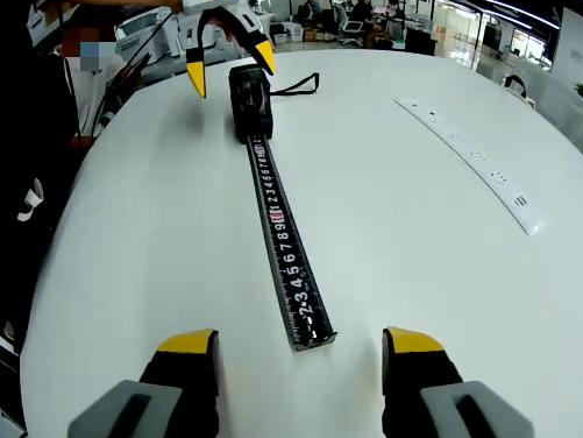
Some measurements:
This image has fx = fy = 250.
depth reading for the blade at [288, 248] (cm) = 17.3
the spot at pixel [417, 159] minus the spot at pixel [447, 289] depth (cm) = 9.8
the case at [249, 85] depth (from camera) (cm) = 23.9
the spot at pixel [212, 319] vs the spot at pixel [313, 150] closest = spot at pixel [212, 319]
measured depth of the spot at pixel [169, 309] (cm) = 15.6
